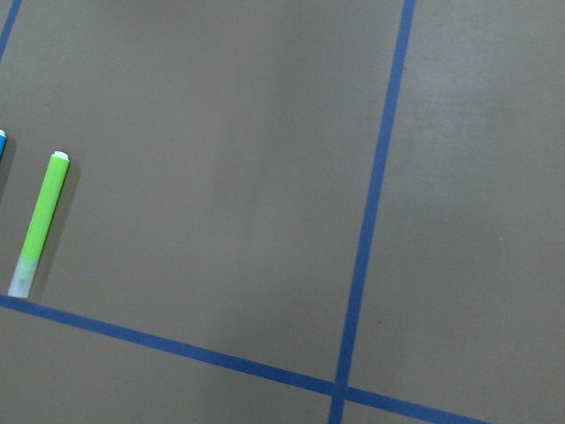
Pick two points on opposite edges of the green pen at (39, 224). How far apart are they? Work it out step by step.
True span ≈ 13.6 cm
Endpoints: (17, 297), (62, 152)
Apparent span = √((62 - 17)² + (297 - 152)²) = 152 px
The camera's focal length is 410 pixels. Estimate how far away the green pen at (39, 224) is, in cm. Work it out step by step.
Distance from the camera = focal length · true span / apparent span = 410 · 13.6 / 152 = 36.7 cm
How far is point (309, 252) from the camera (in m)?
0.336
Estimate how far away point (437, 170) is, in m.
0.334
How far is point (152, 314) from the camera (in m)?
0.346
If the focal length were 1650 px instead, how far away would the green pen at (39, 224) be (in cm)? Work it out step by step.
Distance from the camera = focal length · true span / apparent span = 1650 · 13.6 / 152 = 147.6 cm
